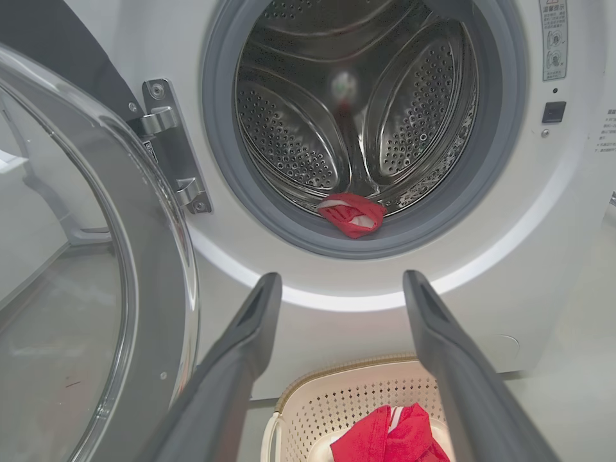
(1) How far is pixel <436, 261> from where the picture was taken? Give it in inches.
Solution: 15.0 inches.
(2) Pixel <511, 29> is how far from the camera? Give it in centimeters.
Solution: 25.7 centimeters.
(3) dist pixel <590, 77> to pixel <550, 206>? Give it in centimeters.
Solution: 13.2 centimeters.
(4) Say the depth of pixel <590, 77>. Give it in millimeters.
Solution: 249 millimeters.
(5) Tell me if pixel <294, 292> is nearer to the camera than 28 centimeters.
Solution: No.
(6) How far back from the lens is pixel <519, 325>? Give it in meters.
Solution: 0.422 meters.
